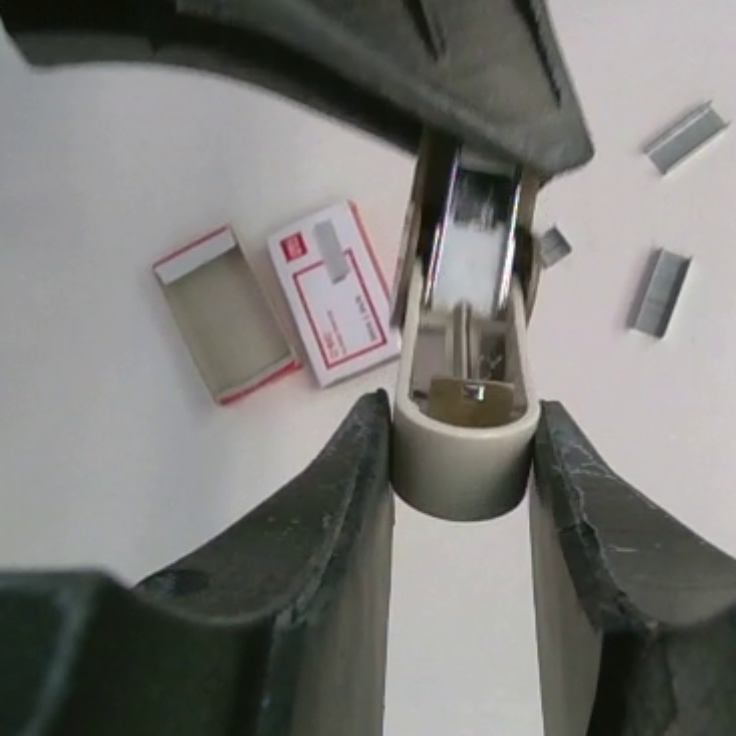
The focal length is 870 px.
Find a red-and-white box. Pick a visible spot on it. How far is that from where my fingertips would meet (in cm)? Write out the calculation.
Where the fingertips would meet: at (464, 421), depth ≈ 14.9 cm
Red-and-white box: at (335, 287), depth ≈ 35.2 cm
Ahead = object depth - fingertip depth = 35.2 - 14.9 = 20.3 cm
Right of the fingertips ≈ -5.5 cm
Down from the fingertips ≈ -3.0 cm
Total distance = √(ahead² + right² + down²) = √(20.3² + (-5.5)² + (-3.0)²) = 21.2 cm
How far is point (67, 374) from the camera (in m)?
0.369
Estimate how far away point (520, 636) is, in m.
0.337
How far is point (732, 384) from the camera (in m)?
0.344
